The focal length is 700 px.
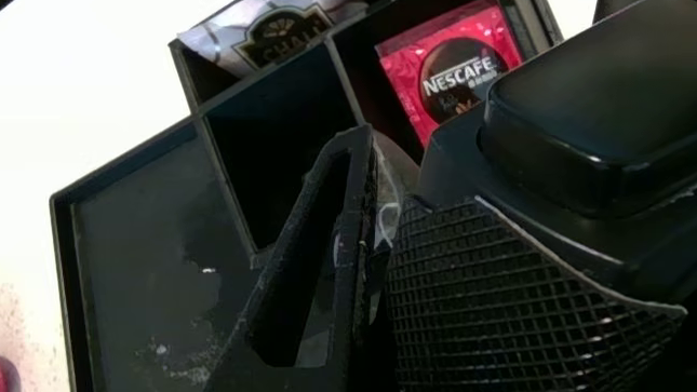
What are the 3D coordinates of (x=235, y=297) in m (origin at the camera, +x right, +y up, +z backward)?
(-0.067, -0.061, -0.431)

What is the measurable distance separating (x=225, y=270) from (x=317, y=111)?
0.405 feet

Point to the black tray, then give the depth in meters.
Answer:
[135, 309], 0.470 meters

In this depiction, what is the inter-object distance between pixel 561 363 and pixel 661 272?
0.051 feet

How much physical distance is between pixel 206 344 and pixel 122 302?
78mm

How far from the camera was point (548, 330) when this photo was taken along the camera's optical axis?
79 millimetres

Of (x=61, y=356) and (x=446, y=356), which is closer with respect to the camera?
(x=446, y=356)

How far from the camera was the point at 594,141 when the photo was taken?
0.251ft

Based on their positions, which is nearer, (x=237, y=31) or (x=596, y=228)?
(x=596, y=228)

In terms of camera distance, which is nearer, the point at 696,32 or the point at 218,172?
the point at 696,32

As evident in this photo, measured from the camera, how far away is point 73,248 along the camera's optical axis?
509mm

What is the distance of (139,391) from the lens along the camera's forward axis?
45.3 centimetres

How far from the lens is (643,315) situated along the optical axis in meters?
0.07

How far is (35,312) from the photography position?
0.52 m

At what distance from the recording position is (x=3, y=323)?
0.54 m

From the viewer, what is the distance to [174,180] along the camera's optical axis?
48.0 centimetres

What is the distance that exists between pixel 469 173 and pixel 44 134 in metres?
0.54

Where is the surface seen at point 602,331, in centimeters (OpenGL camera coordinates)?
(2.8, -1.5, -7.5)
